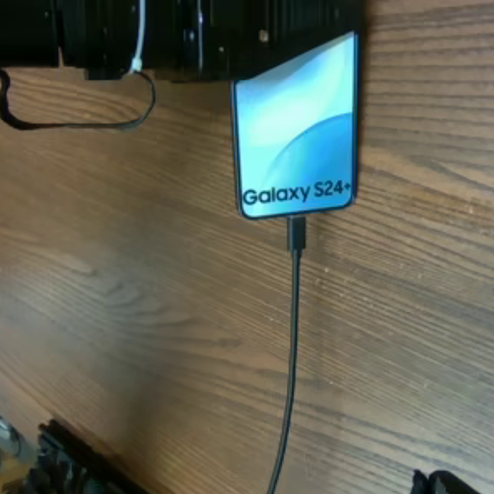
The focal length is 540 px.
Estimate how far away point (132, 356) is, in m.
0.51
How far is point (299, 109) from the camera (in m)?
0.31
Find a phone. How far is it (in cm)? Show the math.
Location: (294, 102)
Endpoints: (233, 127), (355, 123)
Size in pixels = √((355 - 233)² + (127 - 123)²) = 122 px
Physical size ≈ 7.2 cm
Depth = focal length × physical size / size in pixels = 540 × 7.2 / 122 = 31.9 cm
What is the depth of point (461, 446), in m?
0.33
